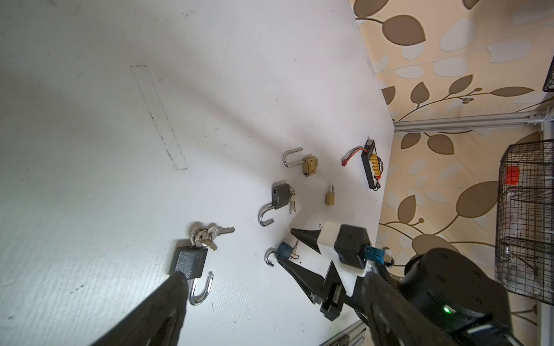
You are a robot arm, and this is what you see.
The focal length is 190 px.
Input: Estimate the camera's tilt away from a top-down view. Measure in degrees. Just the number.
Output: 48
